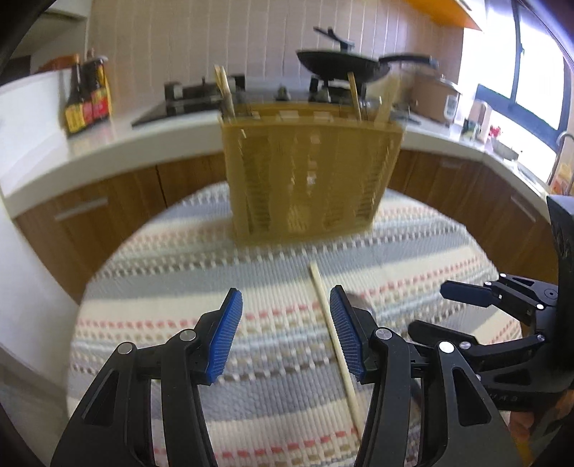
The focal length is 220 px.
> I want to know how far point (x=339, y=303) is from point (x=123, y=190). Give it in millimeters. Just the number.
374
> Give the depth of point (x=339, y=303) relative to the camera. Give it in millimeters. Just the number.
104
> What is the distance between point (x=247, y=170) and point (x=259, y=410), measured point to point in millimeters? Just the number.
203
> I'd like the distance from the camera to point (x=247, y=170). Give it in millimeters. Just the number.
188
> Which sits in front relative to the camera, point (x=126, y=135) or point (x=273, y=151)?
point (x=273, y=151)
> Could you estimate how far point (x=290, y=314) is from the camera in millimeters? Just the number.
199
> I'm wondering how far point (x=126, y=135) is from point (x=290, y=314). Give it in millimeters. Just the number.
357
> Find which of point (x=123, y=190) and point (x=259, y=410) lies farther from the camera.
point (x=123, y=190)
